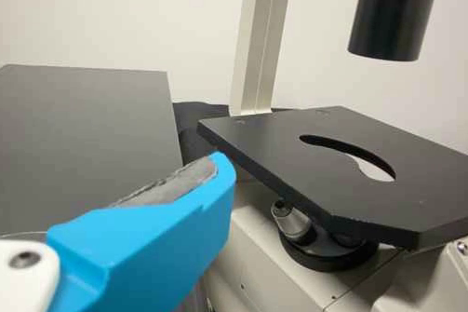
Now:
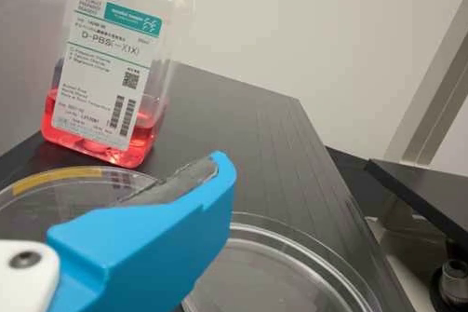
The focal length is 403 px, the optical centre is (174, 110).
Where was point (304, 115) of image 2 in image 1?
[164, 86]
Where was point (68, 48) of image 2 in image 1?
out of view
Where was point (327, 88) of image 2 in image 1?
[212, 48]
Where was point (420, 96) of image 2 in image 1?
[240, 44]
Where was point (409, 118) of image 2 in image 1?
[238, 68]
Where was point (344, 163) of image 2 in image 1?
hidden
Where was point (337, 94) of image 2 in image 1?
[222, 52]
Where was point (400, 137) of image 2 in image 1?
[236, 88]
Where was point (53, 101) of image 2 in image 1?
out of view
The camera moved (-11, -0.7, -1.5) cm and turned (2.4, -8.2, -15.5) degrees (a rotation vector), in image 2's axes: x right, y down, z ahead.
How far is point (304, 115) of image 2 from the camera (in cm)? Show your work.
In image 1: (164, 86)
Lens distortion: small
With the camera's turn undone = (164, 86) rotated by (-2.4, 8.2, 15.5) degrees = (226, 109)
Disparity in x = 226 - 304 = -78 px
Pixels from centre = 226 - 174 = 52 px
Depth = (focal length * move right - pixels from centre * move ahead) / disparity = (403 * (-11) - 52 * (-1.5)) / (-78) = (-4433 - (-78)) / (-78) = -4355 / (-78) = 55.8 cm
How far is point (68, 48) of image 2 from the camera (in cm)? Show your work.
In image 1: out of view, so can't triangulate
Depth by eye ~ 25.7 cm
